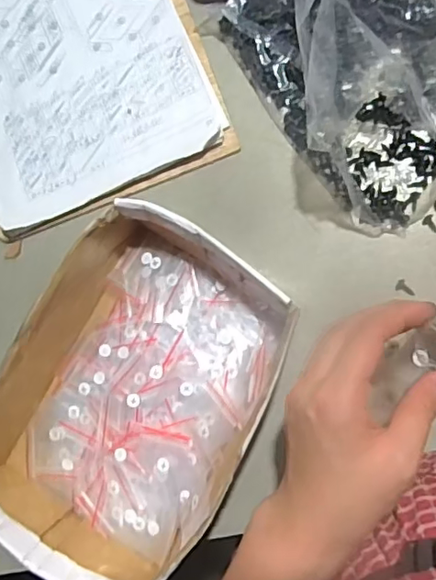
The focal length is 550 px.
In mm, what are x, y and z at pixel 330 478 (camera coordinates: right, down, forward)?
(61, 101, 302)

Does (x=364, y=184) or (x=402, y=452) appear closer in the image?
(x=402, y=452)

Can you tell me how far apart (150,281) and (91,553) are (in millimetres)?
207

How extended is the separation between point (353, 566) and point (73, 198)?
13.49 inches

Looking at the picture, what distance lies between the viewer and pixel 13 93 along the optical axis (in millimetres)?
487

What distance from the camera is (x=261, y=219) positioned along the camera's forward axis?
446 mm

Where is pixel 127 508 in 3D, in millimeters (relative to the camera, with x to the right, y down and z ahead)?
(-69, 167, 436)

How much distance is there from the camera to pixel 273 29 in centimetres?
43.3

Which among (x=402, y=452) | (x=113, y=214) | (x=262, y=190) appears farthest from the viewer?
(x=262, y=190)

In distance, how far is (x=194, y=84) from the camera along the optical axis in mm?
459

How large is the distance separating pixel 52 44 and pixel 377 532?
1.501 ft

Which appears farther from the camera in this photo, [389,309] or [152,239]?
[152,239]

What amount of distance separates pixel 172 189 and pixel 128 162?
0.154ft

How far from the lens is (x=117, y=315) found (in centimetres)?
45.0

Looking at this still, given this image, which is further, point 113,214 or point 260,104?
point 260,104

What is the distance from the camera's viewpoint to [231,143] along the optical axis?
1.493ft

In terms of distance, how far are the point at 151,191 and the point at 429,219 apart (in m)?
0.222

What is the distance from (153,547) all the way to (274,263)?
0.771ft

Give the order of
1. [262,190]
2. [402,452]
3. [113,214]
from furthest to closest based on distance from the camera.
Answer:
[262,190], [113,214], [402,452]

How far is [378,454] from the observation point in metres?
0.297

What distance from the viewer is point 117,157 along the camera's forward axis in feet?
1.535

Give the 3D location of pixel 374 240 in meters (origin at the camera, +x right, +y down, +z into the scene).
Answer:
(0.124, -0.039, 0.431)

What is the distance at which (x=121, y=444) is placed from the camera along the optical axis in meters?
0.442
